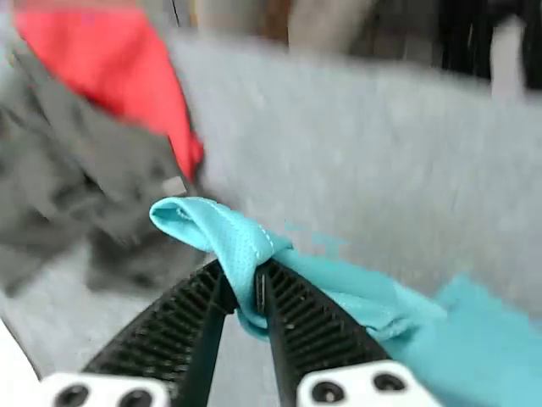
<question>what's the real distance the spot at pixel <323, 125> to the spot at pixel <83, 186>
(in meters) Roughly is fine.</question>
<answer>0.27 meters.</answer>
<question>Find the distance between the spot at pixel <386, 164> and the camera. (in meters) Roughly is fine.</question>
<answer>0.41 meters.</answer>
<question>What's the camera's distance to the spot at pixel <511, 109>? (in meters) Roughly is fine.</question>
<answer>0.42 meters.</answer>
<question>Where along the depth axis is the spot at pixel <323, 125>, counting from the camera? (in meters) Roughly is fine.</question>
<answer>0.43 meters.</answer>
